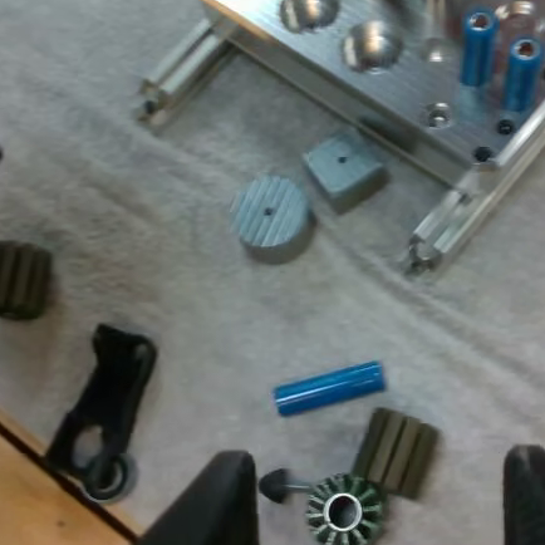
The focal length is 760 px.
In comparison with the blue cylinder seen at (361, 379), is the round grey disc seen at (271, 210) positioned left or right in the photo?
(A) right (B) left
B
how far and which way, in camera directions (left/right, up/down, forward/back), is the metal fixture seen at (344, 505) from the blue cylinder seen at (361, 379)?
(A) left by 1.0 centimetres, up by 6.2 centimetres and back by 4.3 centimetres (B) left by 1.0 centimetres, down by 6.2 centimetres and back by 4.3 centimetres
B
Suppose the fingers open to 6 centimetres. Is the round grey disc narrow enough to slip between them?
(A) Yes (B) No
A
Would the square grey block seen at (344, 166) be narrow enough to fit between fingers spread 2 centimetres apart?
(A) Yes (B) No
B
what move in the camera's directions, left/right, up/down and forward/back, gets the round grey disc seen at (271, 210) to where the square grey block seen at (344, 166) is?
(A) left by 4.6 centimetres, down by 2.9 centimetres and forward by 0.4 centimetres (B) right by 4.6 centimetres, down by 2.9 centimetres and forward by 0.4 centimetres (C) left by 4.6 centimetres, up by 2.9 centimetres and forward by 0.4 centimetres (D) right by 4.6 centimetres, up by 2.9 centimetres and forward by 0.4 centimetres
D
